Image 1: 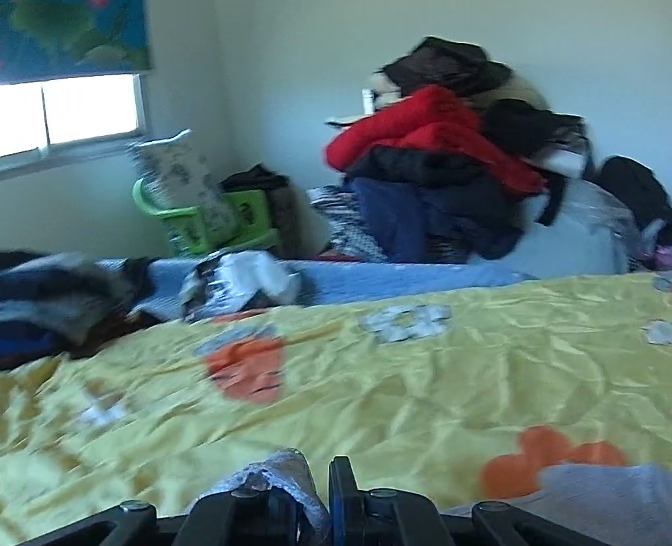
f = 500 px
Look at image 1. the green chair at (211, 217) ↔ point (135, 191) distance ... 0.342 meters
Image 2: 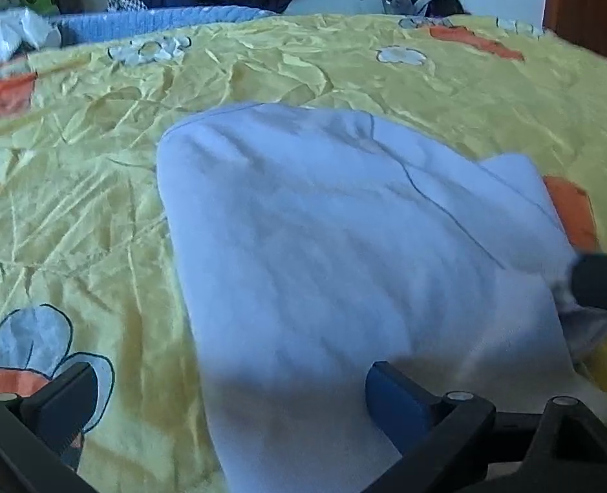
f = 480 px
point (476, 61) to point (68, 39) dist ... 0.630 meters
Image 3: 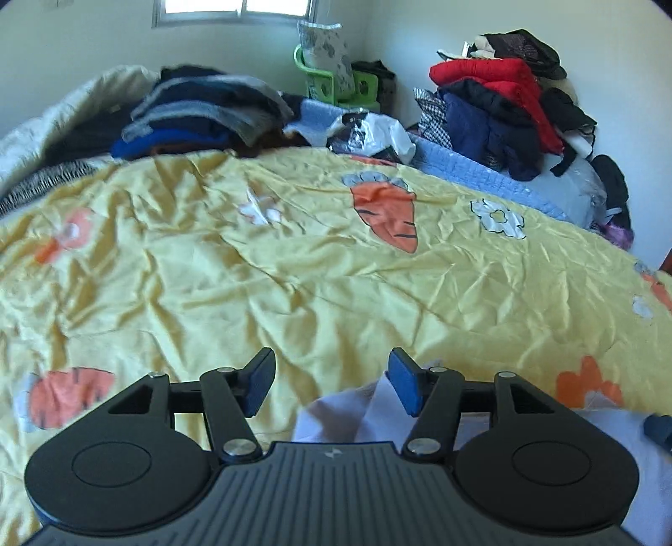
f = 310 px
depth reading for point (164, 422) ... 0.063 meters
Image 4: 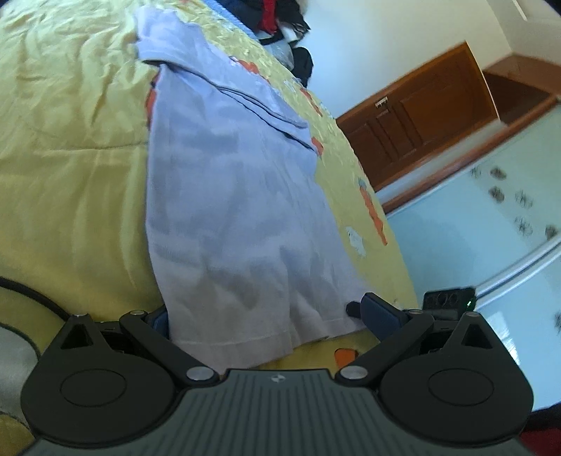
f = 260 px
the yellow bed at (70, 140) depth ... 0.115 meters
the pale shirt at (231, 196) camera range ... 0.222 meters
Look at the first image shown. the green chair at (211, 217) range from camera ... 2.079 meters
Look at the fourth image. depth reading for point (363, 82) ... 1.987 meters
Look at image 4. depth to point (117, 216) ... 0.129 meters
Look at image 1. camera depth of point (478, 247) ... 1.472 meters
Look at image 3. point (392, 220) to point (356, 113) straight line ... 0.361 meters
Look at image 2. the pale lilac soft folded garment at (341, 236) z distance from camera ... 0.210 meters
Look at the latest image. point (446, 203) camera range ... 1.454 meters
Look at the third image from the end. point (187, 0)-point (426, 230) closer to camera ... Point (426, 230)
